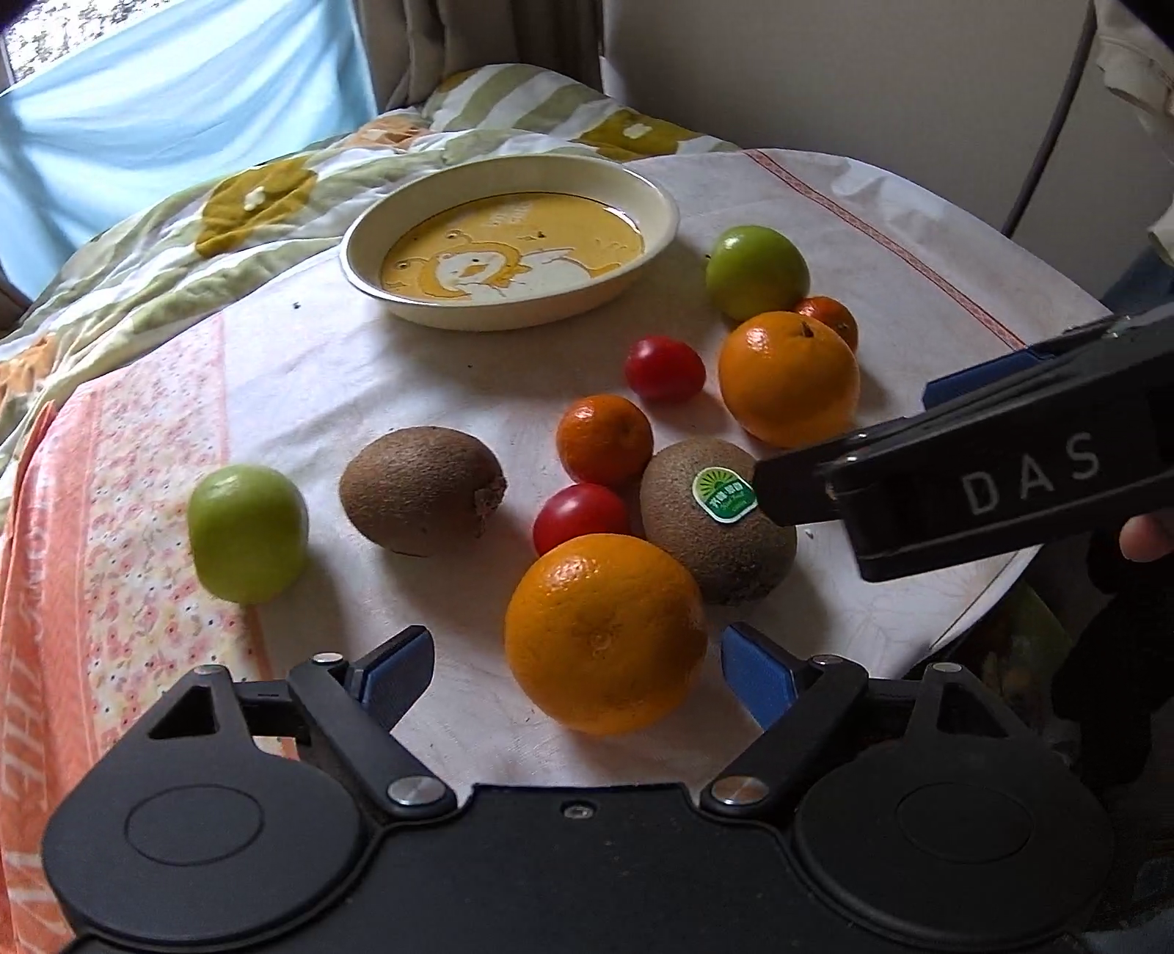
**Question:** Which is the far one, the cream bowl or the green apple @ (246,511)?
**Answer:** The cream bowl.

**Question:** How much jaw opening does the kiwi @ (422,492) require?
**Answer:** ~5.5cm.

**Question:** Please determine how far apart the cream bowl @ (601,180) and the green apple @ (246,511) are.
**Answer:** ~30.8cm.

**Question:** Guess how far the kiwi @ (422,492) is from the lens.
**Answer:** ~17.7cm.

